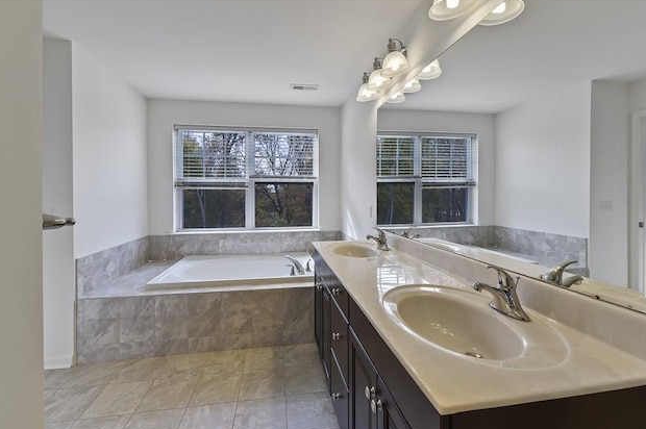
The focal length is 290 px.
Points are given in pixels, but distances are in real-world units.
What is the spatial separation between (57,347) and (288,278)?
175 centimetres

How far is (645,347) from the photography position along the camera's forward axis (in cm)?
70

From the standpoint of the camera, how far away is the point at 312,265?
303 centimetres

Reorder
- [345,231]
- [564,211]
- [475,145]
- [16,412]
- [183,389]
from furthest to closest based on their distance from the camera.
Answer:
1. [345,231]
2. [183,389]
3. [475,145]
4. [564,211]
5. [16,412]

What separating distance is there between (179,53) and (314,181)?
1.93 meters

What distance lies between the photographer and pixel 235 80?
2750 millimetres

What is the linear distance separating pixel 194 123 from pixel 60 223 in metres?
3.00

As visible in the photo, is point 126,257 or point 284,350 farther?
point 126,257

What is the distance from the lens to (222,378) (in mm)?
1967

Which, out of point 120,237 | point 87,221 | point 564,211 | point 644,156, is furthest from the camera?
point 120,237

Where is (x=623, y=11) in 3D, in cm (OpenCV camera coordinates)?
(82, -56, 79)

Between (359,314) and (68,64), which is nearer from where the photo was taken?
(359,314)

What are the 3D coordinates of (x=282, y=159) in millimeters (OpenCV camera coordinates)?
(-502, -684, 3594)

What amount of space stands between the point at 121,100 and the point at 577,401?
3.58m

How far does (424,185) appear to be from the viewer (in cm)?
173

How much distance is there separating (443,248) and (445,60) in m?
1.02

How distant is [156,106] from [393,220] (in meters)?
2.97

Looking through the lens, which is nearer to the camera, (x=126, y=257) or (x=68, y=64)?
(x=68, y=64)

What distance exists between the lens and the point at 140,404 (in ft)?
5.66

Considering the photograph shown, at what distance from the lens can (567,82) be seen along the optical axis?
996mm

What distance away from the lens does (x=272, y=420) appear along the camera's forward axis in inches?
63.2

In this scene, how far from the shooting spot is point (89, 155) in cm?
230

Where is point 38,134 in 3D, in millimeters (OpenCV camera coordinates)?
(-515, -144, 518)
